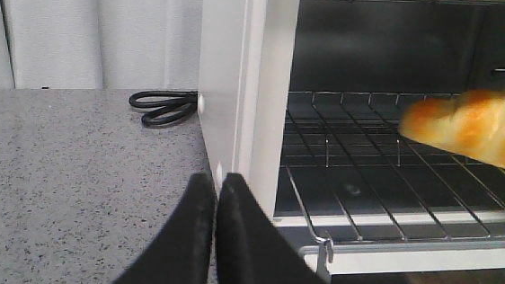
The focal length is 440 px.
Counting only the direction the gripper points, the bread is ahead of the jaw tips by 0.162 metres.
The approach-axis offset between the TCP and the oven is 0.366 metres.
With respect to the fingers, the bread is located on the right.
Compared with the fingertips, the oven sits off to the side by 0.126 metres right.
